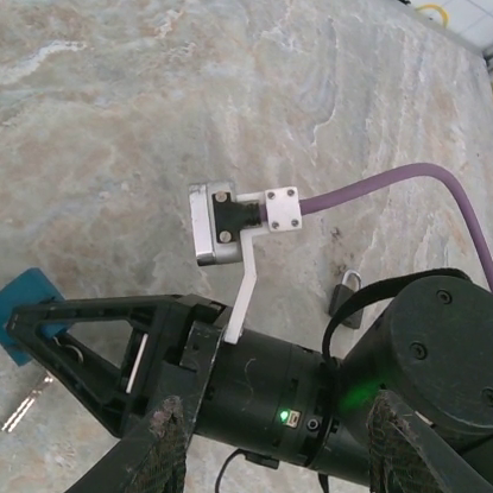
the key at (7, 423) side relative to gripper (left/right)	Left
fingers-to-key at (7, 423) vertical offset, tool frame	0.113 m down
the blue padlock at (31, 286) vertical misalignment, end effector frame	0.049 m down
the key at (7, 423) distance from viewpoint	0.240 m
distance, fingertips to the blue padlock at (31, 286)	0.189 m
